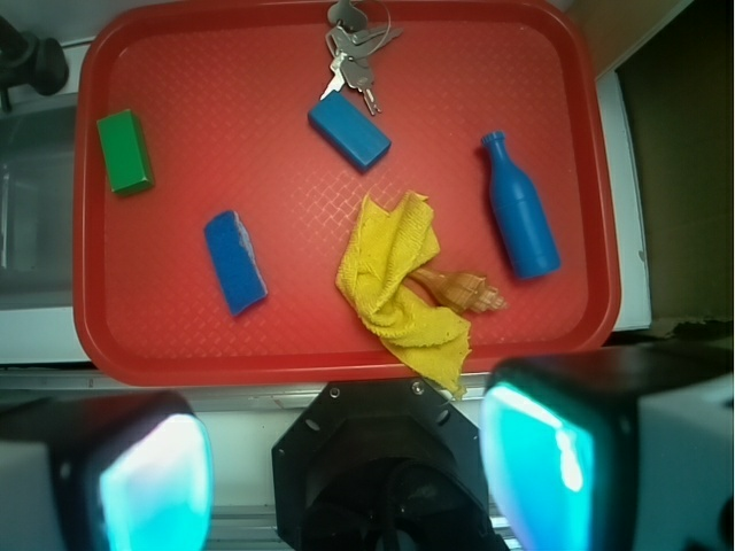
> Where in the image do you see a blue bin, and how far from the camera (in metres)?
blue bin not visible
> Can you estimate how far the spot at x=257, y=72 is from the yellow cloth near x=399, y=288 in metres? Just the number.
0.204
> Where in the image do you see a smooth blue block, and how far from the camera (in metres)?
x=349, y=131, 0.284 meters
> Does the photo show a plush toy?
no
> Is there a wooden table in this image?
no
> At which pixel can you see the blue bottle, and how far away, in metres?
x=519, y=210, 0.269 meters
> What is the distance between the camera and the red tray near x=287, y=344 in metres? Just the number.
0.284
